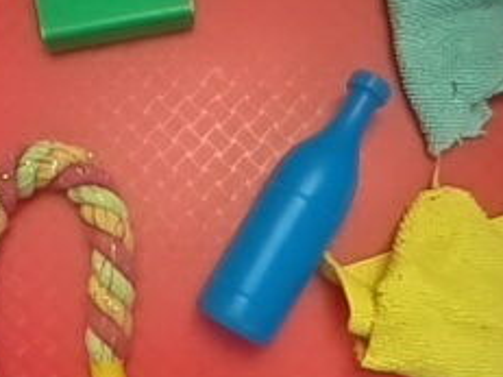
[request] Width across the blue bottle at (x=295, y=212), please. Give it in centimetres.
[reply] Somewhere near 3.1 cm.
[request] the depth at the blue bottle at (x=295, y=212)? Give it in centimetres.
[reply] I'd say 25.6 cm.
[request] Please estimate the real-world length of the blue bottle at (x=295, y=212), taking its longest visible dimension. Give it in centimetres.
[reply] around 10.9 cm
